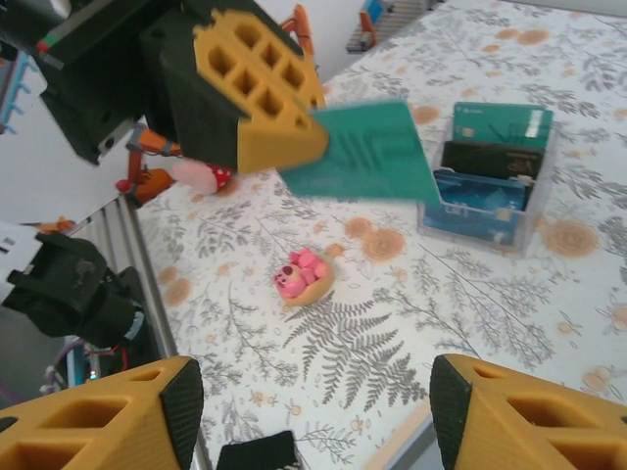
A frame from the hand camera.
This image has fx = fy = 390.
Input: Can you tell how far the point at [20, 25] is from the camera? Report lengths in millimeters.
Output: 155 millimeters
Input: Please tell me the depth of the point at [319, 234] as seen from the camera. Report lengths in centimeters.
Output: 46.5 centimeters
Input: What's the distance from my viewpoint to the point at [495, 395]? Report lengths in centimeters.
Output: 7.0 centimeters
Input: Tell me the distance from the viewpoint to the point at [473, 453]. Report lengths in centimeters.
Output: 7.1 centimeters
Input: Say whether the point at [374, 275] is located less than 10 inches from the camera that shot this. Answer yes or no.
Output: no
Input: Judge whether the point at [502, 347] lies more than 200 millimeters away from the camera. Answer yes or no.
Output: yes
